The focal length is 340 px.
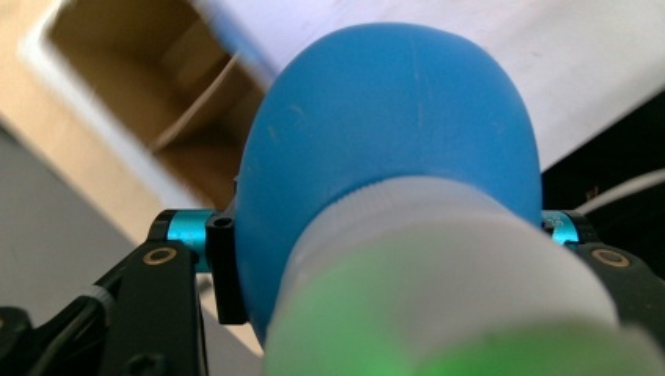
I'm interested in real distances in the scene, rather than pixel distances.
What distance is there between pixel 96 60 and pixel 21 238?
1366 millimetres

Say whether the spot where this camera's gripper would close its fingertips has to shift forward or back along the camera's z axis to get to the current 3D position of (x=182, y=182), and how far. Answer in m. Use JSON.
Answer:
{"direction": "forward", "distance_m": 0.139}

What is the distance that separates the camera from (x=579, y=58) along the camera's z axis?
0.377 metres

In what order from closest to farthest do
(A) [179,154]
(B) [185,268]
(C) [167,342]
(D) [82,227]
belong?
(C) [167,342], (B) [185,268], (A) [179,154], (D) [82,227]

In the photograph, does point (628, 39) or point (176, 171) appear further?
point (628, 39)

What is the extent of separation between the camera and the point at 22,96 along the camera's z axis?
403mm

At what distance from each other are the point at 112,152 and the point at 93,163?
2.9cm

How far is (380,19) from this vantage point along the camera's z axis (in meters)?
0.366

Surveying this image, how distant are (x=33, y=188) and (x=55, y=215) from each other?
11.6cm

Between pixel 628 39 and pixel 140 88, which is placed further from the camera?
pixel 628 39

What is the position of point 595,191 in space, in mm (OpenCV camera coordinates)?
(330, 6, 420)

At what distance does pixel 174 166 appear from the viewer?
26.1 centimetres

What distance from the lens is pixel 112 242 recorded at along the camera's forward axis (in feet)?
3.993

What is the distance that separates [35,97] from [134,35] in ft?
0.583

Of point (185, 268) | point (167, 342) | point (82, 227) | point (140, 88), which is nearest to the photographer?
point (167, 342)

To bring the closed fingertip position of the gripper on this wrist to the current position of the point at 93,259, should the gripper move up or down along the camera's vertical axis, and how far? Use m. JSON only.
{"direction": "down", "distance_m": 0.259}

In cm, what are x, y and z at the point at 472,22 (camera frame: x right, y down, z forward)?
(15.5, -18.0, 36.8)

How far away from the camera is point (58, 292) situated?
50.19 inches

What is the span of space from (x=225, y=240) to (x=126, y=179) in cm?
39.5

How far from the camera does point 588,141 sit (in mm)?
402

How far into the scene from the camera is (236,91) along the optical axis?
332 millimetres

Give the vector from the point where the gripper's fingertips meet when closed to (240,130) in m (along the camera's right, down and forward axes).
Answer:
(-0.118, -0.074, 0.292)

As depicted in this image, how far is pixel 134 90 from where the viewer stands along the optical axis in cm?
30.3

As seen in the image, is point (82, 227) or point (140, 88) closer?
point (140, 88)

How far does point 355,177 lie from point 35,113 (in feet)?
1.626

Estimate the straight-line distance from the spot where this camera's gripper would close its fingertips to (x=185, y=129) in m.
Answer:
0.214

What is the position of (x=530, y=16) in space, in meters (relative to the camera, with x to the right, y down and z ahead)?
(0.218, -0.186, 0.366)
